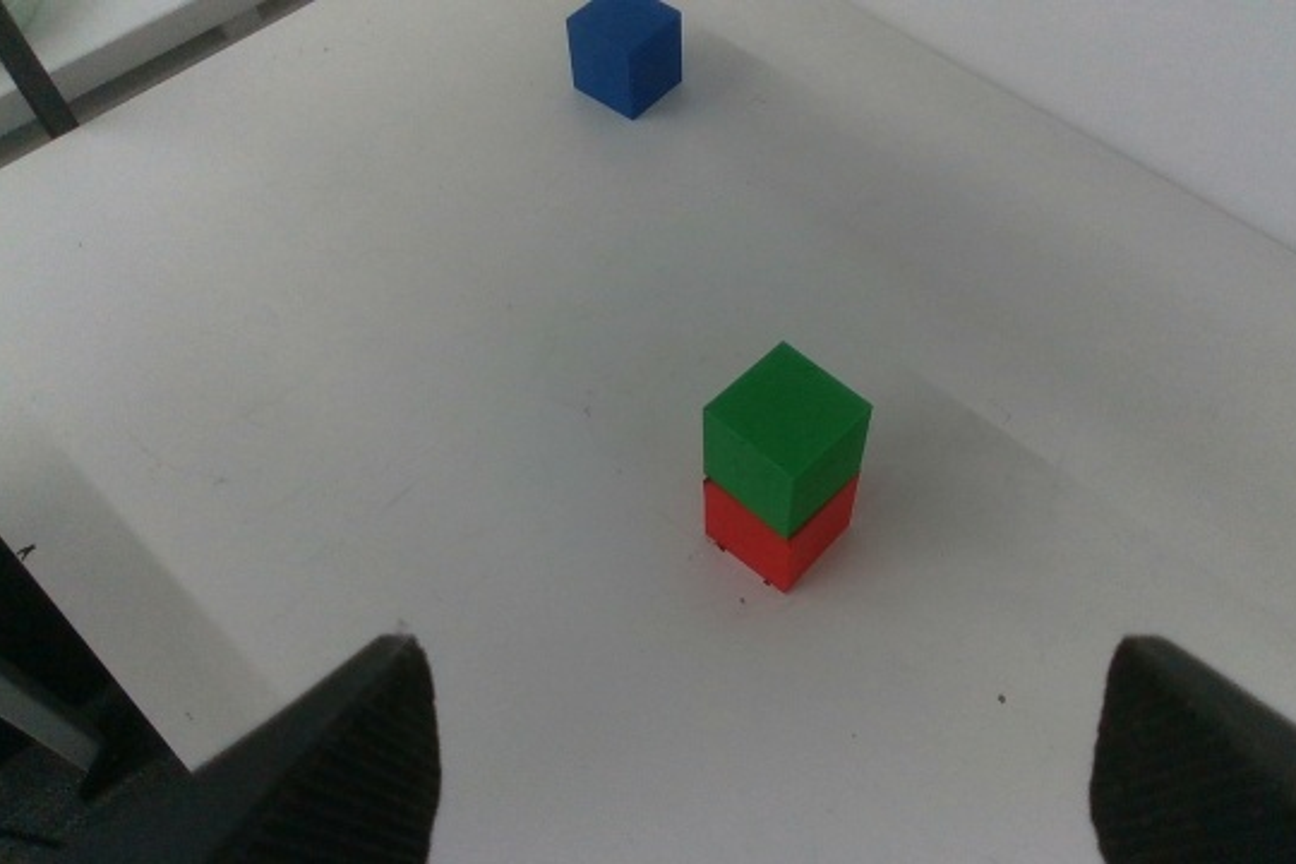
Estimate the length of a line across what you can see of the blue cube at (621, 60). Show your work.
Actual span ≈ 6.6 cm
Opposite edges: (572, 60), (680, 60)
Span in the image = 680 - 572 = 108 px
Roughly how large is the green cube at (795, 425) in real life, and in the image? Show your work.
Actual span ≈ 6.6 cm
Opposite edges: (730, 491), (839, 382)
Span in the image = √((839 - 730)² + (491 - 382)²) = 154 px
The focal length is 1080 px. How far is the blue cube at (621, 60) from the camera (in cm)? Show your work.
Depth = focal length × actual span / span in the image = 1080 × 6.6 / 108 = 66.0 cm
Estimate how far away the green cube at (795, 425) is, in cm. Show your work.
Depth = focal length × actual span / span in the image = 1080 × 6.6 / 154 = 46.3 cm
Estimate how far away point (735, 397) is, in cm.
43.1
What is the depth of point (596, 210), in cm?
63.4
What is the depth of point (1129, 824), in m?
0.11
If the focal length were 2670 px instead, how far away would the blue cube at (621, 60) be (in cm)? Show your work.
Depth = focal length × actual span / span in the image = 2670 × 6.6 / 108 = 163.2 cm
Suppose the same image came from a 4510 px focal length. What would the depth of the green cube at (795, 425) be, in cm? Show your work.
Depth = focal length × actual span / span in the image = 4510 × 6.6 / 154 = 193.3 cm
